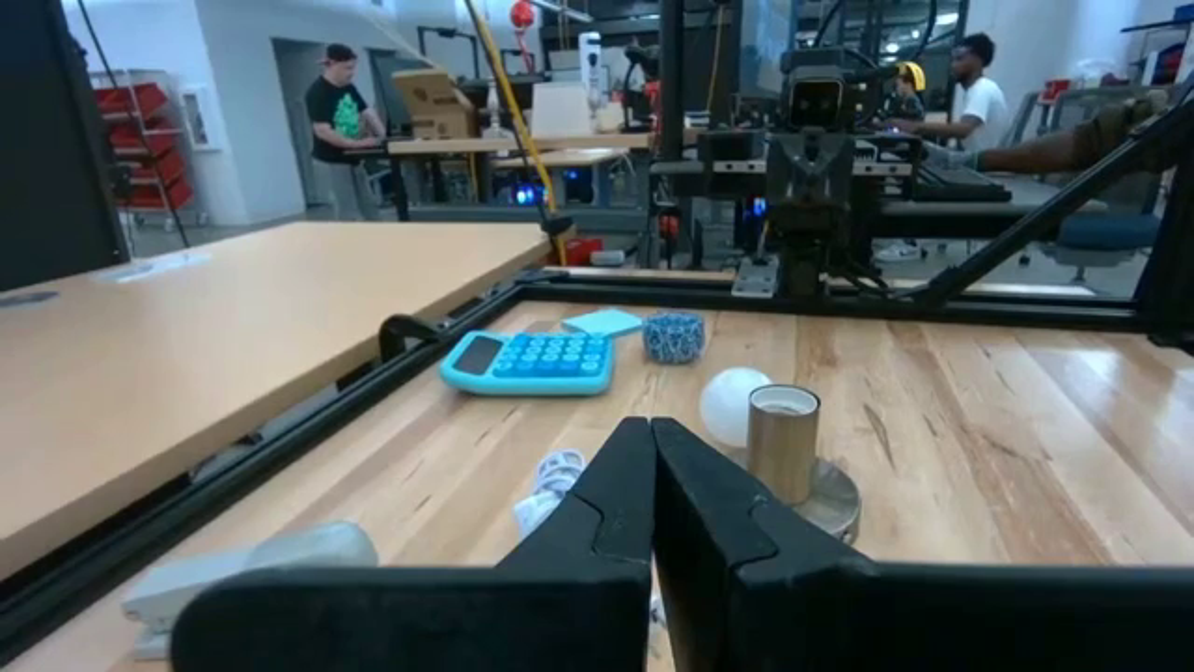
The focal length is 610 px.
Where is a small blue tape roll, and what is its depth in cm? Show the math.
Position in the image: (674, 329)
Opposite edges: (644, 337), (704, 337)
Size in the image = 704 - 644 = 60 px
True size ≈ 5.7 cm
Depth = focal length * true size / size in the image = 610 * 5.7 / 60 = 58.0 cm
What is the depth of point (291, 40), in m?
5.09
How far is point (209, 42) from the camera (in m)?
4.64
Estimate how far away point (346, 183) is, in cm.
433.9
